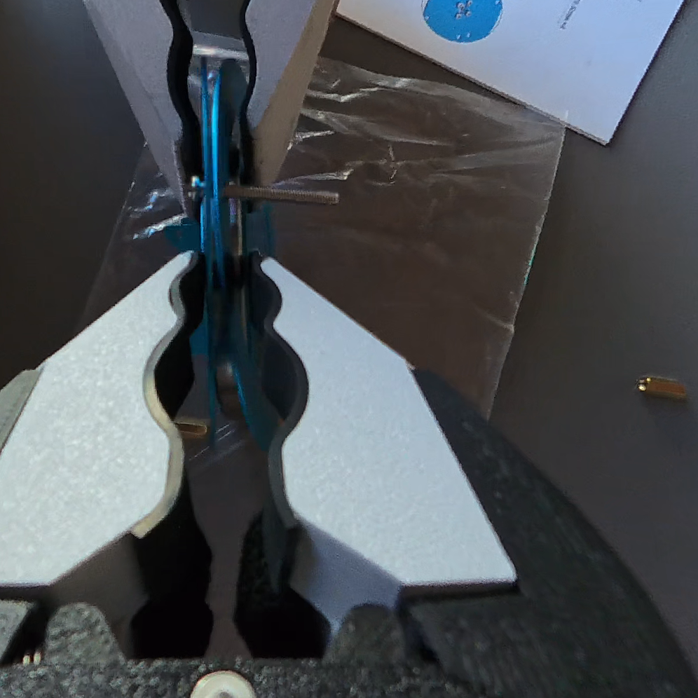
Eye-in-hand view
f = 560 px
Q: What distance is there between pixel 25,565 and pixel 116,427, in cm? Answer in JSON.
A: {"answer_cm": 2.3}
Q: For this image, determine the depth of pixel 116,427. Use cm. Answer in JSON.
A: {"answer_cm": 7.9}
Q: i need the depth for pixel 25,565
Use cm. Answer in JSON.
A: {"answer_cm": 6.0}
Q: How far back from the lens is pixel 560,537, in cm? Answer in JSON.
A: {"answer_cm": 7.6}
